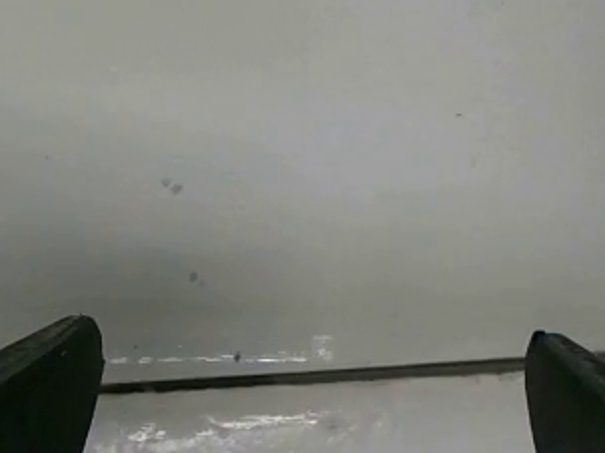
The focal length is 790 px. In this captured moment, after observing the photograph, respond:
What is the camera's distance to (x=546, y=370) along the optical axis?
5.26 inches

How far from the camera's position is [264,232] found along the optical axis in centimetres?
34.5

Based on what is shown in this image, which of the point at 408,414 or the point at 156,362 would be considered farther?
the point at 408,414

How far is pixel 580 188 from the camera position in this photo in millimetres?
446

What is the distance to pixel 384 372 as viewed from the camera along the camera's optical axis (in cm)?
39.7

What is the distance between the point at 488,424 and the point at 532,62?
0.20 meters

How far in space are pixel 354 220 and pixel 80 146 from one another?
13.1cm

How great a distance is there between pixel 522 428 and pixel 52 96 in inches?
12.57

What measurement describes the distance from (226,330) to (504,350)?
0.18 meters

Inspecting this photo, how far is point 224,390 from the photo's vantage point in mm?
347

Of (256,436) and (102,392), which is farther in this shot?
(256,436)

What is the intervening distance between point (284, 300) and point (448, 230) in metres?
0.10

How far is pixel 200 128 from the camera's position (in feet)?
1.05

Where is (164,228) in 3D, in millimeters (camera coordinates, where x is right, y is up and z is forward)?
(-55, -1, 321)

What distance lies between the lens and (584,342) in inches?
18.73

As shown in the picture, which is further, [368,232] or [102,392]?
[368,232]

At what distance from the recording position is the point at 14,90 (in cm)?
28.3

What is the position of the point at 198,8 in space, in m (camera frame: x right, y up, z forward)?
(-0.040, 0.085, 0.311)

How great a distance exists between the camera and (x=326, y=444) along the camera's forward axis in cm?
38.0

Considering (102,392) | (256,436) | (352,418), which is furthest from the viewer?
(352,418)

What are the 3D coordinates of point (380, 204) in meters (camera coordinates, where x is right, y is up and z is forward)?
(0.037, 0.010, 0.374)

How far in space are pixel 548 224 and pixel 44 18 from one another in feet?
0.94

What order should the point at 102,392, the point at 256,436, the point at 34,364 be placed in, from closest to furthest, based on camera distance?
the point at 34,364, the point at 102,392, the point at 256,436
